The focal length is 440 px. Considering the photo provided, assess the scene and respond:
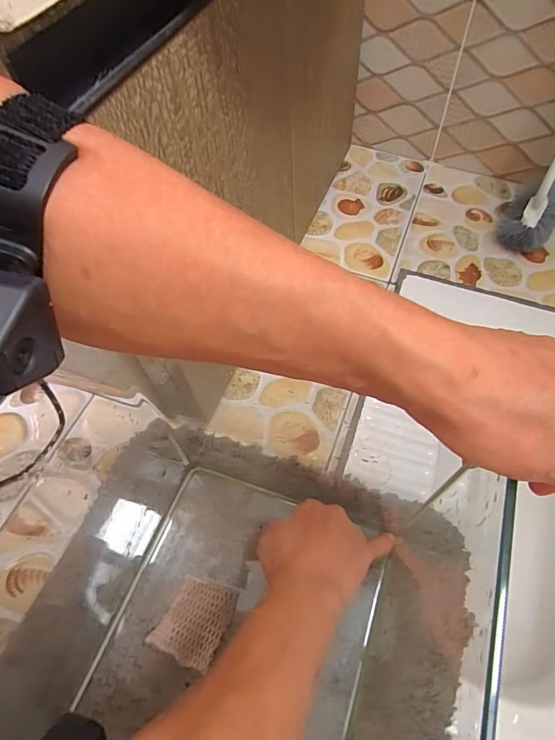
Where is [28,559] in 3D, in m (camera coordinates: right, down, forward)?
(-0.247, 0.190, 0.477)

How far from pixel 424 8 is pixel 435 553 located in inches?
28.19

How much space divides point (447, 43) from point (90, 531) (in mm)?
789

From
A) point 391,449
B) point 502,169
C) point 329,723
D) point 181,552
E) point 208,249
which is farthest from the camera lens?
point 502,169

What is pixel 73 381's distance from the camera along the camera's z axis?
561mm

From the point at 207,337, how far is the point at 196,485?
34.8 centimetres

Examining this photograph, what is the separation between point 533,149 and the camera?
67.4cm

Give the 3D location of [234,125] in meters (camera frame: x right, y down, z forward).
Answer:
(-0.032, -0.198, 0.357)

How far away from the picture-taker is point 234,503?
1.583 feet

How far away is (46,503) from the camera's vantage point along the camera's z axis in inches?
20.15

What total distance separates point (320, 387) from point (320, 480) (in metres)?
0.125

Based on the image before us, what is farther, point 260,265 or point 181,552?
point 181,552

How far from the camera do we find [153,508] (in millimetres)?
484

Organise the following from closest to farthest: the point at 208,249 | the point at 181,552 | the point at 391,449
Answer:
the point at 208,249 → the point at 181,552 → the point at 391,449

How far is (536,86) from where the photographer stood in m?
0.606

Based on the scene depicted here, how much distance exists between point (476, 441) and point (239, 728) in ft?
0.572

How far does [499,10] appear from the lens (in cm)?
55.6

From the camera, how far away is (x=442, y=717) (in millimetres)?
376

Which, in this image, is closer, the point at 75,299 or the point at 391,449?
the point at 75,299

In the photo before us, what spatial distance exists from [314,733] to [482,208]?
0.732 metres

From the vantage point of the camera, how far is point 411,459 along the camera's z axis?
1.668 feet

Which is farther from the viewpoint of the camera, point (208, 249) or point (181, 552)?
point (181, 552)

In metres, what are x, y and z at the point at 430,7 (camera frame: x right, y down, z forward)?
(0.216, -0.507, 0.586)
